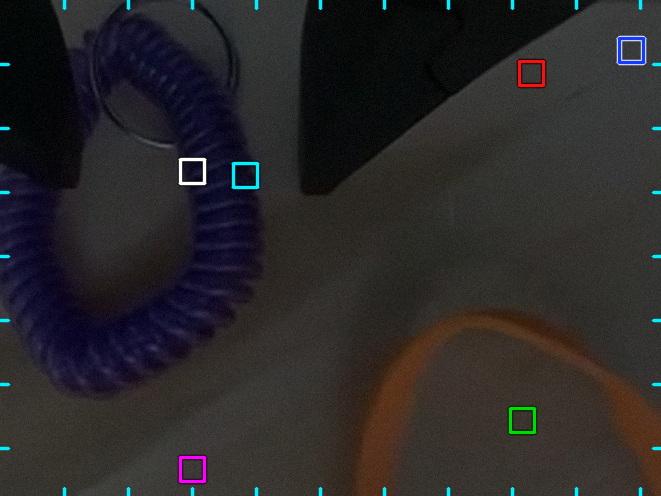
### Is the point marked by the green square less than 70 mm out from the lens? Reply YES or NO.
NO

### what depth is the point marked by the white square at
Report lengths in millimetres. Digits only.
101

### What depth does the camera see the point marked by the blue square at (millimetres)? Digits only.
108

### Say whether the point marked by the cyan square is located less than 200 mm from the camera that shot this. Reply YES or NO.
YES

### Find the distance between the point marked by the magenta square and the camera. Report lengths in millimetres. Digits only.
90

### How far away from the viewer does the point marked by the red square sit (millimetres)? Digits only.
109

